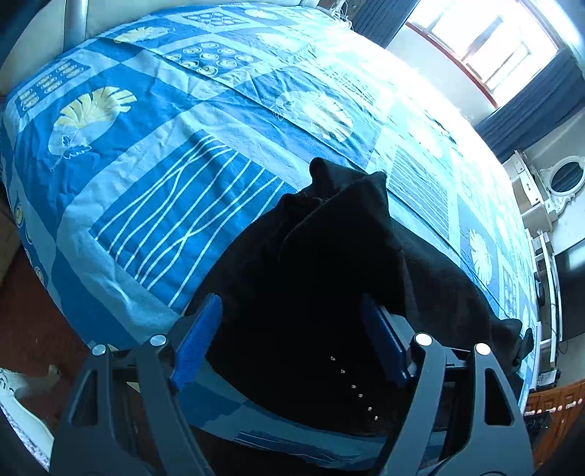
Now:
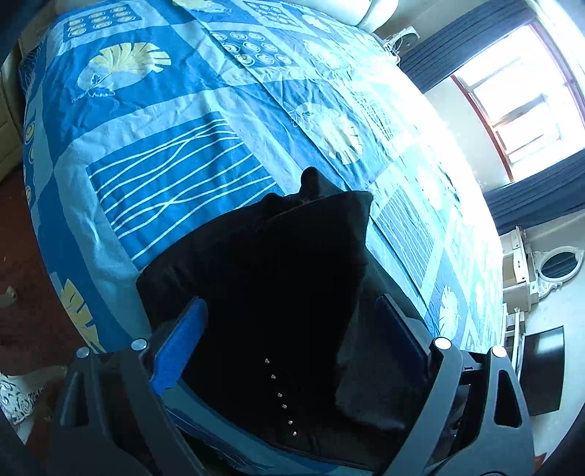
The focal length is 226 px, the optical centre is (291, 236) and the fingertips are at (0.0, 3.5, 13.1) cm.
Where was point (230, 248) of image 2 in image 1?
[264, 262]
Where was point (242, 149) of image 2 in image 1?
[239, 159]
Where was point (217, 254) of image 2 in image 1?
[252, 272]
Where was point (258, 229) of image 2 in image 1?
[286, 239]
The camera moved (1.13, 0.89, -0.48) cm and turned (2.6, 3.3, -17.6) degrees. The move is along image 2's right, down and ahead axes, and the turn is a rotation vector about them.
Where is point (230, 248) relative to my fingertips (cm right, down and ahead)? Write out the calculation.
Same point in image 1: (264, 262)
Lens distortion: too large to triangulate
Estimated depth ≈ 16.0 cm
Right of the camera = (x - centre x) · depth / focal length = (230 - 291) · 16.0 / 226 = -4.3 cm
Down from the camera = (y - centre y) · depth / focal length = (248 - 236) · 16.0 / 226 = 0.8 cm
From the fingertips = (right, down, depth) - fingertips = (-4.3, 0.8, 16.0) - (0.0, 3.5, 13.1) = (-4.3, -2.7, 2.9) cm
Between the fingers? no
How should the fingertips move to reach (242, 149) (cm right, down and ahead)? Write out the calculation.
Same point in image 1: (239, 159)
Lens distortion: small
Without the rotation = (239, 159) rotated by (-2.6, -3.3, 17.6) degrees = (250, 155)
Parallax in x = 250 - 242 = 8 px, too small to triangulate
Estimated depth ≈ 22.1 cm
Right of the camera ≈ -5.1 cm
Down from the camera ≈ -9.1 cm
From the fingertips = (right, down, depth) - fingertips = (-5.1, -9.1, 22.1) - (0.0, 3.5, 13.1) = (-5.1, -12.6, 9.0) cm
Between the fingers? no
